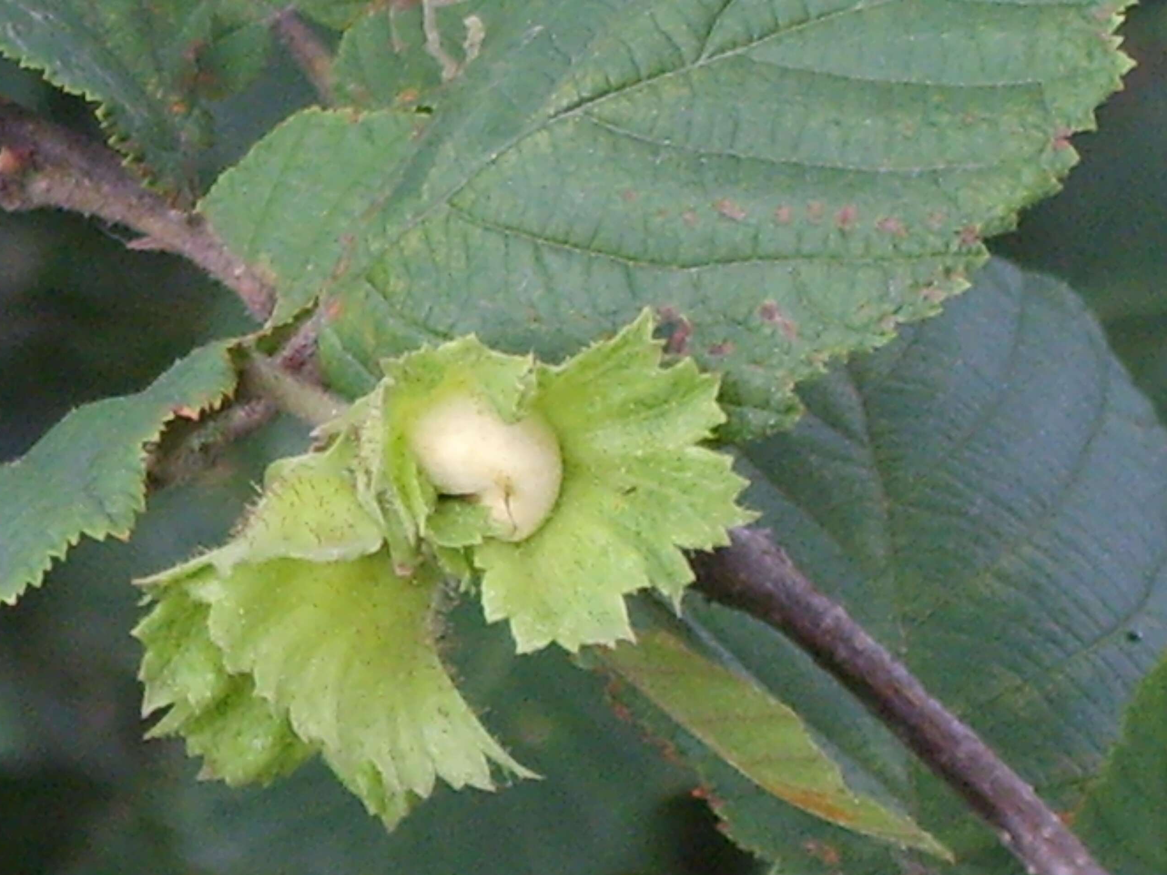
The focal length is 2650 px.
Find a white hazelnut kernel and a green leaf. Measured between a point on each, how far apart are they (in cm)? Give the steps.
White hazelnut kernel: at (491, 461), depth ≈ 21.4 cm
Green leaf: at (756, 737), depth ≈ 22.5 cm
Gap in the image plane ≈ 3.2 cm
Depth gap = 22.5 - 21.4 = 1.1 cm
Straight-line distance = √(gap in the image plane² + depth gap²) = √(3.2² + 1.1²) = 3.4 cm
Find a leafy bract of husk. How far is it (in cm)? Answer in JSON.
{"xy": [403, 554], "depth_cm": 21.9}
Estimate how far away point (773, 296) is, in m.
0.230
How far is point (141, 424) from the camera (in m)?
0.228
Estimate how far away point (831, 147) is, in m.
0.235
